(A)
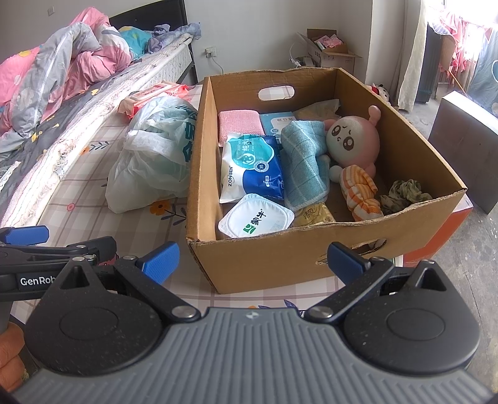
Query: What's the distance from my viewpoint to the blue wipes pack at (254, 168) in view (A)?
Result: Around 33.2 centimetres
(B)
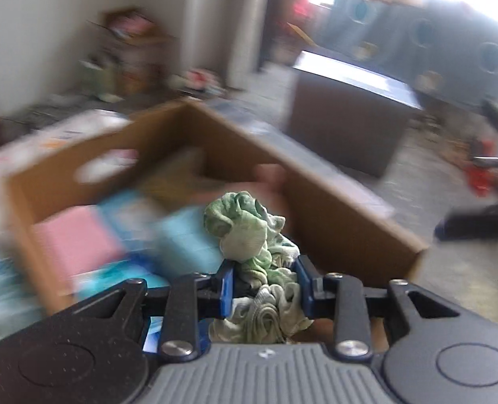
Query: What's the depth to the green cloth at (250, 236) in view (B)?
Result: Around 13.4 centimetres
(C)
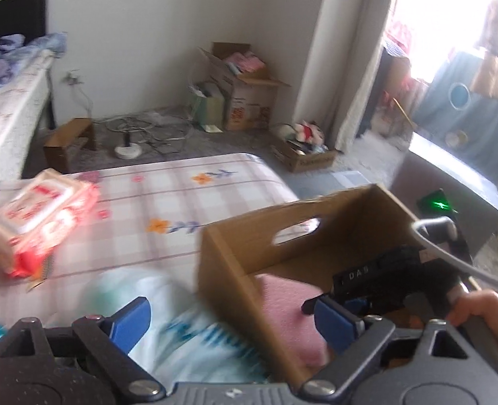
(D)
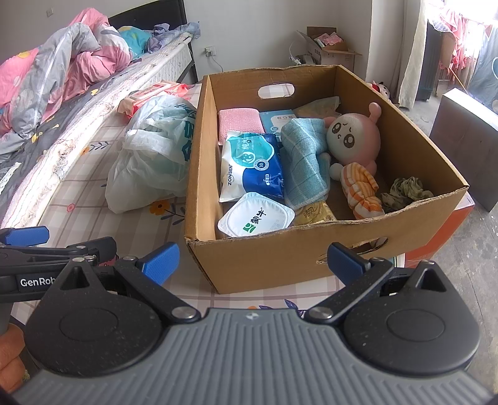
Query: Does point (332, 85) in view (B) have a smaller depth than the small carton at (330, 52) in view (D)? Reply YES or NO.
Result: YES
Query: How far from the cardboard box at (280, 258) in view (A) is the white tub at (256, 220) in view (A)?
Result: Around 6.1 centimetres
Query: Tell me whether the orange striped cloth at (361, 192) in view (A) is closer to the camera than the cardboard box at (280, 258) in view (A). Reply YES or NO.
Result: NO
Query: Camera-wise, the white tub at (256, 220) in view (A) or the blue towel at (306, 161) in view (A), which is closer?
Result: The white tub
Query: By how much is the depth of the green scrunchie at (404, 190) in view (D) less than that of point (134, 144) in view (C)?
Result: 123.9 centimetres
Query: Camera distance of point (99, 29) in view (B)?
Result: Around 144.3 centimetres
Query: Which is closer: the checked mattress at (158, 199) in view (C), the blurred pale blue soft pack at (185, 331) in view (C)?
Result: The blurred pale blue soft pack
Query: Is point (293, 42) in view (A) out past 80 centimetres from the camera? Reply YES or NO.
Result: YES
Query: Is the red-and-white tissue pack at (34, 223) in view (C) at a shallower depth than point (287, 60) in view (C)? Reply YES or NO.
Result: YES
